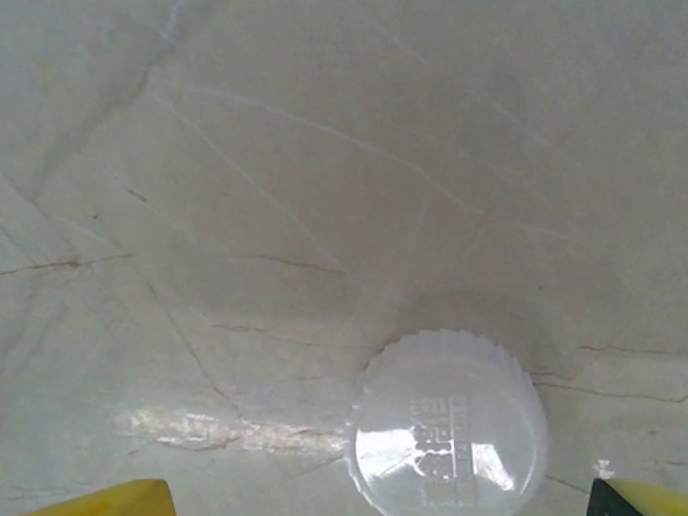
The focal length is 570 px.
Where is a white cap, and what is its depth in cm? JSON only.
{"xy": [447, 430], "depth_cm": 11.2}
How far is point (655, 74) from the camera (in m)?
0.102
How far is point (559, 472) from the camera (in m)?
0.128
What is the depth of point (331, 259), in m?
0.120
